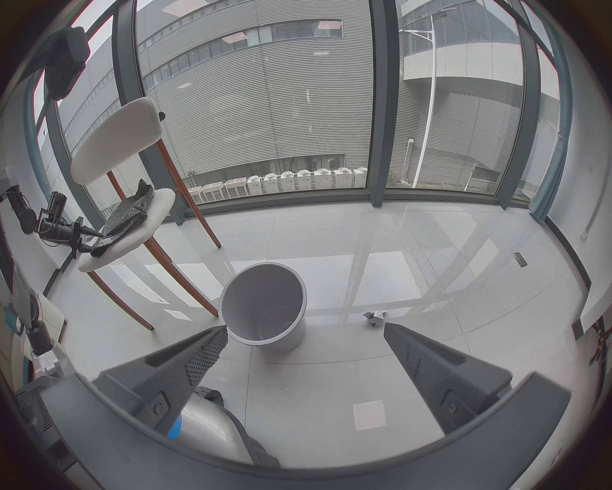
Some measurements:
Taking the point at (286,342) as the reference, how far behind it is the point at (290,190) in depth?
70.6cm.
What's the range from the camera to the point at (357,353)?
46.4cm.
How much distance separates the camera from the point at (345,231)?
87.8cm.
